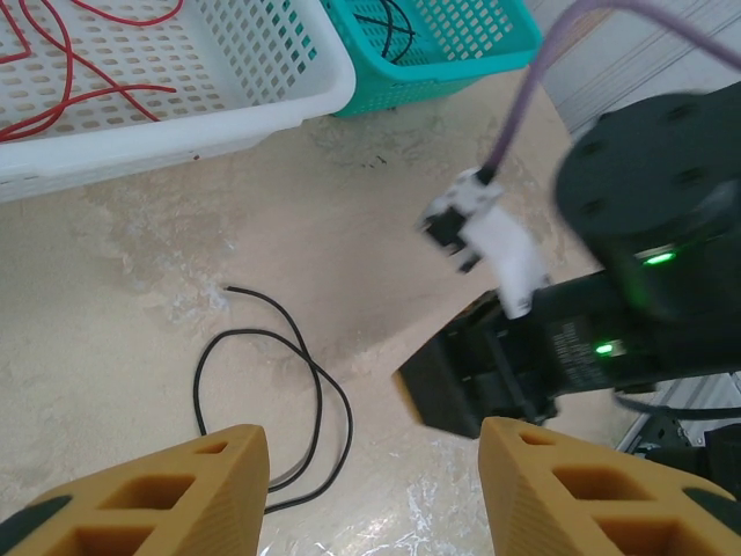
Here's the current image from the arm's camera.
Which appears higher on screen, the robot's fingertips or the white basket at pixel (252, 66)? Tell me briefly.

In the image, the white basket at pixel (252, 66) appears higher than the robot's fingertips.

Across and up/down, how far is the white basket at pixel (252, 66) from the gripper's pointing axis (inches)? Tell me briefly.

Go 3.6 in to the left and 2.5 in up.

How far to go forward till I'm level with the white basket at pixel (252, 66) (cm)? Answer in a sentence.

The remaining forward travel before the fingers are even with the white basket at pixel (252, 66) is 31.9 cm.

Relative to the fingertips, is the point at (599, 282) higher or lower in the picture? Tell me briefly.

In the picture, the point at (599, 282) appears higher than the fingertips.

